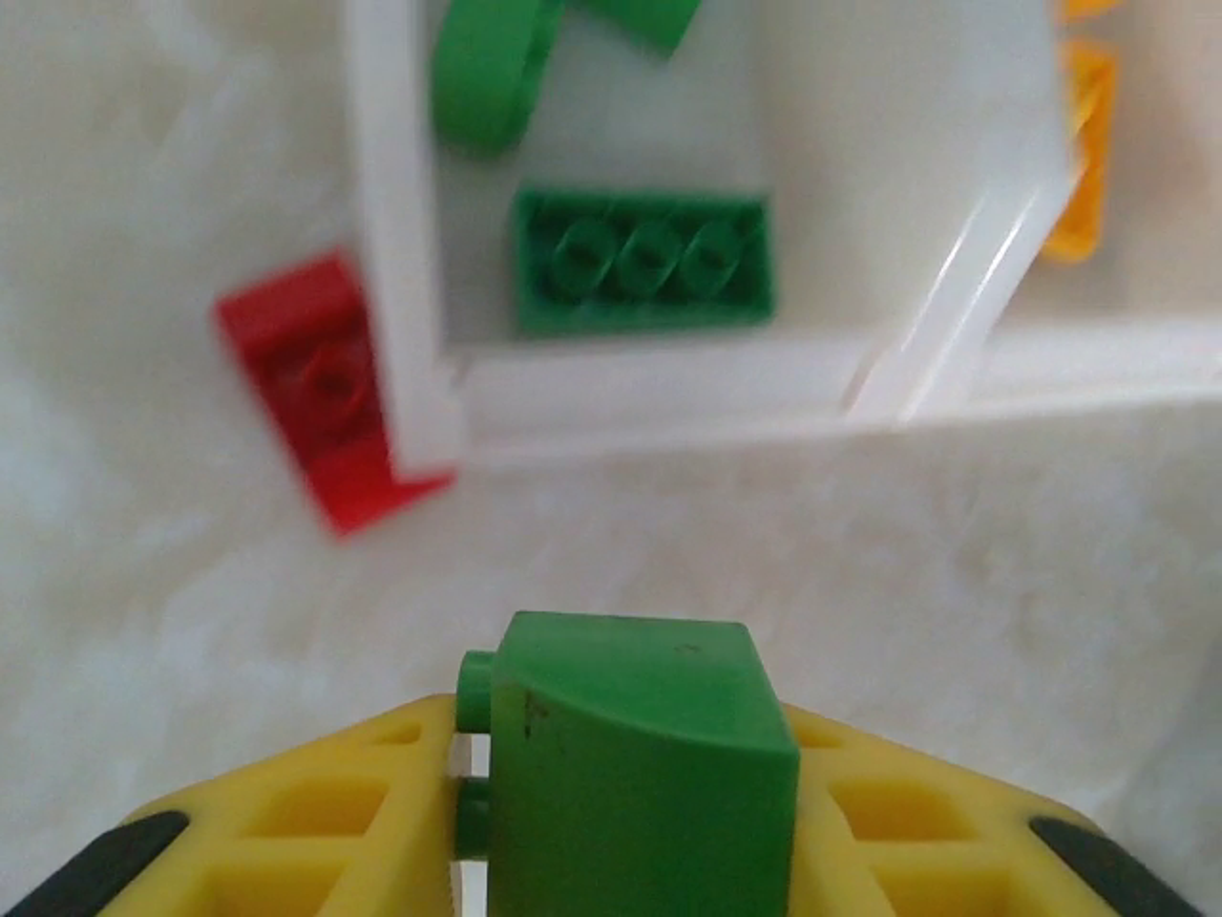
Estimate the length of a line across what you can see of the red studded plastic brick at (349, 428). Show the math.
True size ~ 5.8 cm
Edge pixels: (275, 277), (390, 510)
Size in pixels = sqrt((390 - 275)**2 + (510 - 277)**2) = 260 px
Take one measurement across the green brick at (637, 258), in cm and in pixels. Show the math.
True size ~ 6.4 cm
Edge pixels: (517, 264), (769, 253)
Size in pixels = sqrt((769 - 517)**2 + (264 - 253)**2) = 252 px
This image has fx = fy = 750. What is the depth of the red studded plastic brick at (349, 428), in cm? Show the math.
Distance from the camera = focal length * true size / size in pixels = 750 * 5.8 / 260 = 16.7 cm
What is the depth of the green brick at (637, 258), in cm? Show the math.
Distance from the camera = focal length * true size / size in pixels = 750 * 6.4 / 252 = 19.0 cm
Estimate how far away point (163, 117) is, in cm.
17.9
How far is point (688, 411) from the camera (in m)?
0.169
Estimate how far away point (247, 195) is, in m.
0.183
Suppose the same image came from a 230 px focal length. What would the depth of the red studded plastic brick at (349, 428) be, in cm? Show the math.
Distance from the camera = focal length * true size / size in pixels = 230 * 5.8 / 260 = 5.1 cm
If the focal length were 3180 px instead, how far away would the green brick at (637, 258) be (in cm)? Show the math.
Distance from the camera = focal length * true size / size in pixels = 3180 * 6.4 / 252 = 80.8 cm
